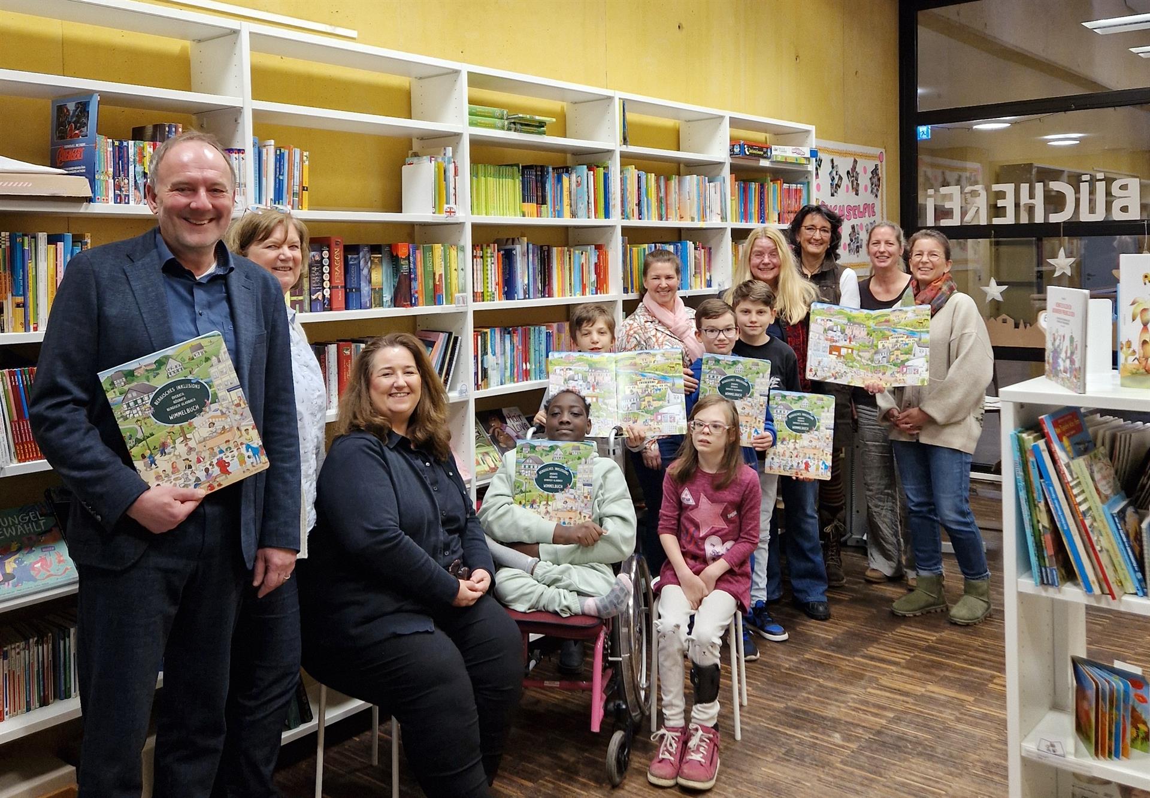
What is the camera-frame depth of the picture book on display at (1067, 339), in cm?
224.8
